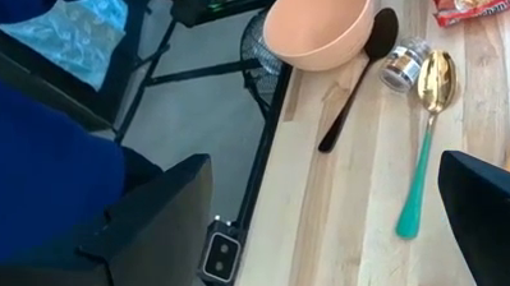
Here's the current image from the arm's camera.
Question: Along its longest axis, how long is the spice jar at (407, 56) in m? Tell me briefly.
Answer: Around 0.064 m, longest side.

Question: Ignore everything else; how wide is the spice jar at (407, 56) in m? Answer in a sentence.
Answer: My estimate is 0.036 m.

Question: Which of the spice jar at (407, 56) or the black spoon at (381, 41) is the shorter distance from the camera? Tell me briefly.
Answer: The spice jar, it seems.

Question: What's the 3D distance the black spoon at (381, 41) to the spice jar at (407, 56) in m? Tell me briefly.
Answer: Best guess: 0.077 m.

